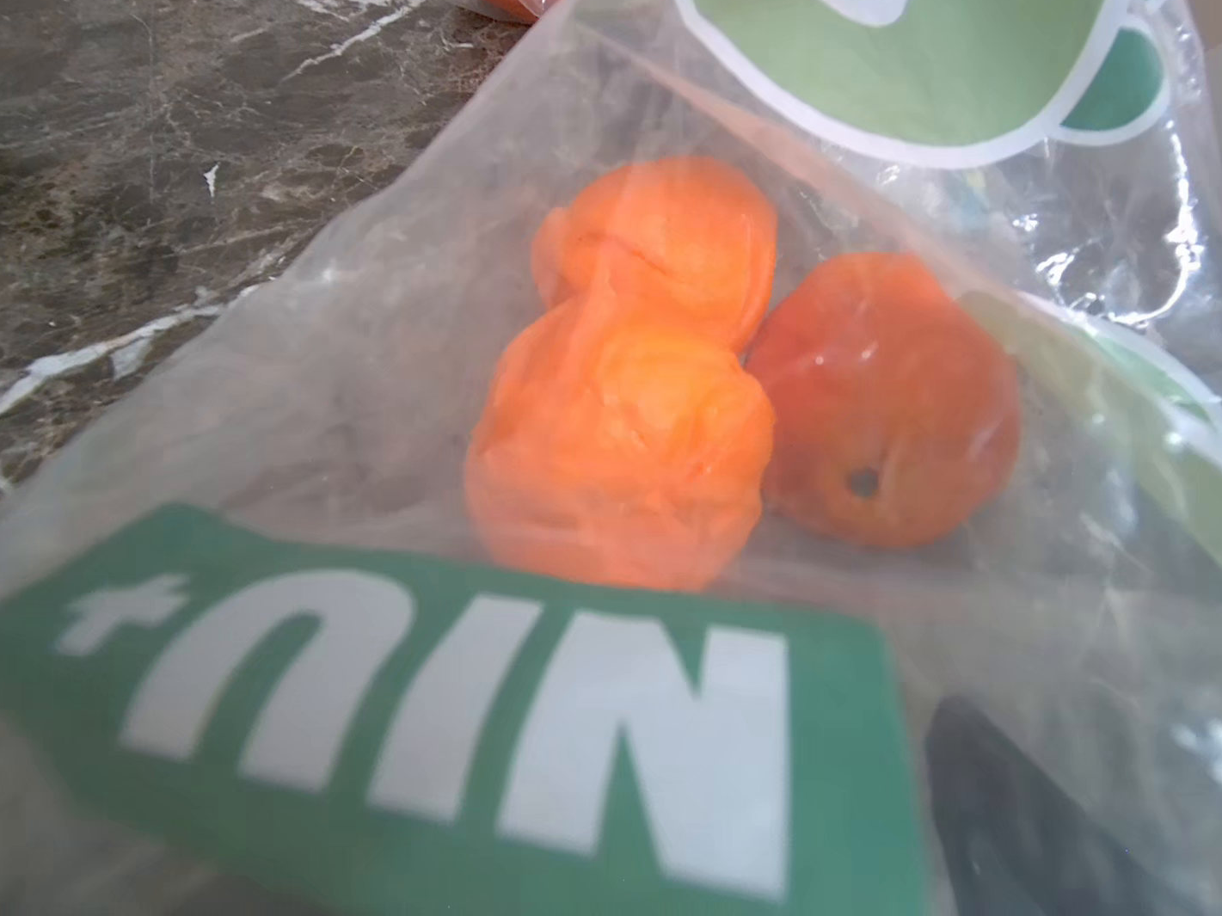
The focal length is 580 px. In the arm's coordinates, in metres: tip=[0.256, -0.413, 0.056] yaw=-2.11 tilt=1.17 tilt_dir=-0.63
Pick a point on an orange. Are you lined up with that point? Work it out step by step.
Orange: at (672, 225)
Going straight down, the gripper lands at: (634, 774)
Offset right in the image ~ -0.008 m, after correcting for the viewing angle (in raw pixels, the point is right of the landing spot)
Offset up in the image ~ 0.082 m
Image right, in the arm's axes = (cos(yaw), sin(yaw)) = (cos(-2.11), sin(-2.11)) = (-0.513, -0.858)
Image up, in the arm's axes = (-sin(yaw), cos(yaw)) = (0.858, -0.513)
Move = offset right * image right + offset up * image up = -0.008 * (-0.513, -0.858) + 0.082 * (0.858, -0.513) = (0.074, -0.035) m
Goal = tip + move = (0.256, -0.413) + (0.074, -0.035) = (0.330, -0.448) m
Distance to move = sqrt(0.074**2 + (-0.035)**2) = 0.082 m
Lined up (within 0.02 m)? 0.082 >= 0.02, so no
